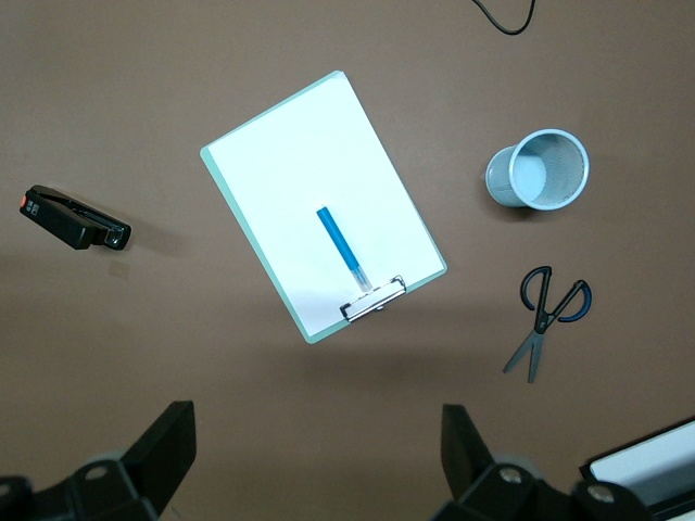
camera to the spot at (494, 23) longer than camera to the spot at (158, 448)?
Yes.

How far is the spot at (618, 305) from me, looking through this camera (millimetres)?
Approx. 576 millimetres.

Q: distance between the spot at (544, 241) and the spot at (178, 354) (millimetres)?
Approx. 537 millimetres.

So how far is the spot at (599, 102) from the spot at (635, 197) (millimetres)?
Approx. 136 millimetres.

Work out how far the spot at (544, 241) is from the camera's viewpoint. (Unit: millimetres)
Approx. 572 millimetres.

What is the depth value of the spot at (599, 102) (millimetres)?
Approx. 554 millimetres.

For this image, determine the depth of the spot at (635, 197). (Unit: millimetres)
Approx. 563 millimetres.

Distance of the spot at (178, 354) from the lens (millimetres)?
Approx. 600 millimetres.

